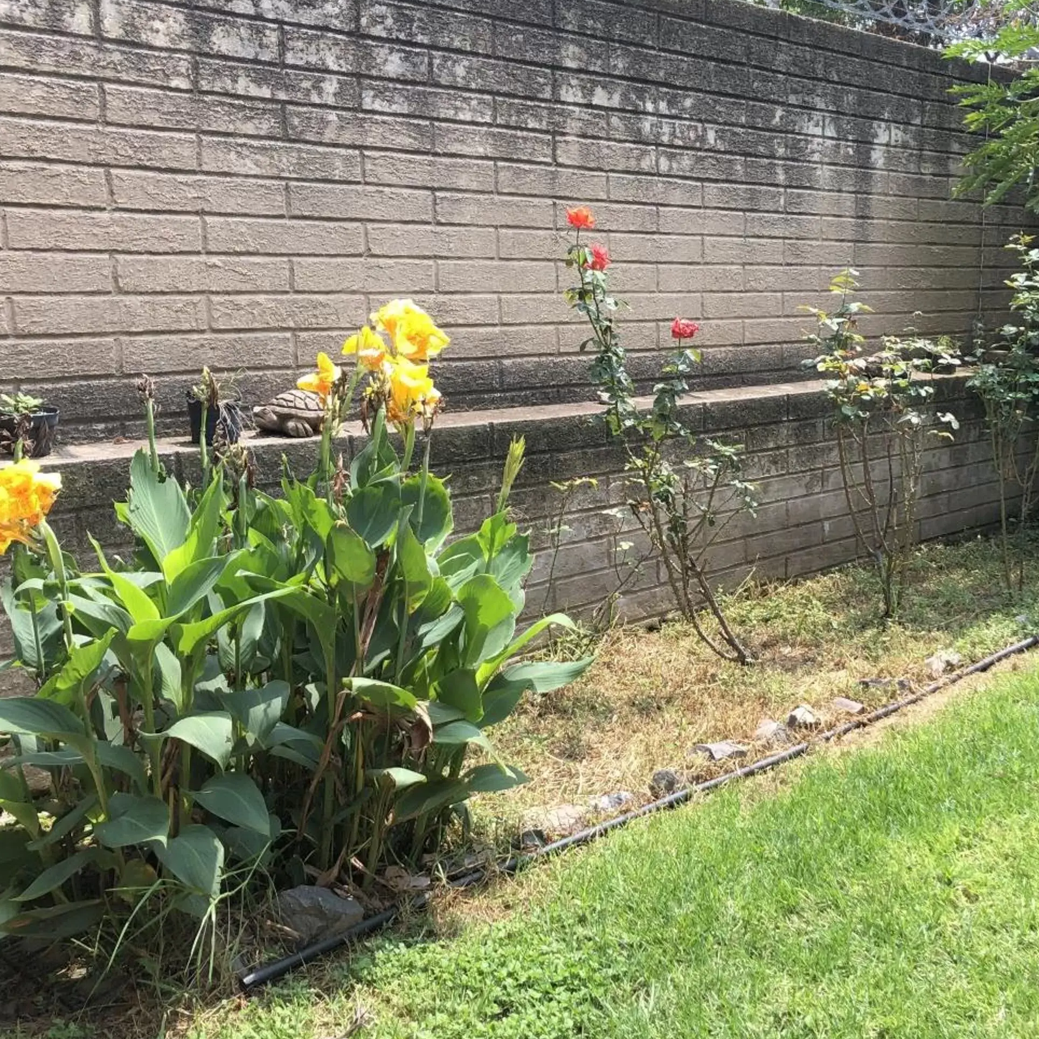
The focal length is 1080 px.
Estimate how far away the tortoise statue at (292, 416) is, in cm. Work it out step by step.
Edges: (251, 413), (324, 413)
Real size: about 25.1 cm
Size in the image = 324 - 251 = 73 px
Distance = focal length * real size / size in the image = 1080 * 25.1 / 73 = 371.3 cm
